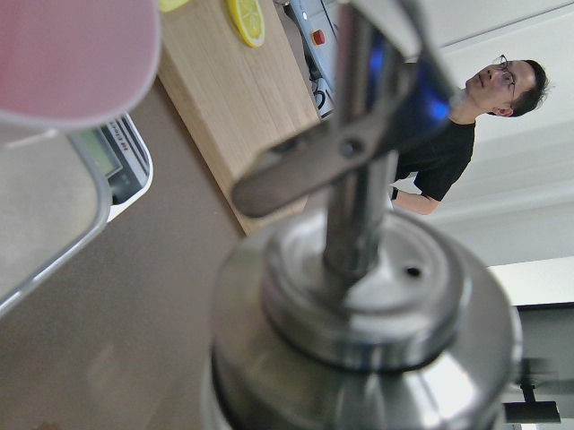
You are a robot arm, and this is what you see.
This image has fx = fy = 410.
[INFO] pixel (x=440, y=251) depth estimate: 0.135 m
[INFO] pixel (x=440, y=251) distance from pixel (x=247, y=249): 0.064 m
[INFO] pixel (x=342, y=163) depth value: 0.105 m
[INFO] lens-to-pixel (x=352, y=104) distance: 0.101 m
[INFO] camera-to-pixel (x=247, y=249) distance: 0.143 m
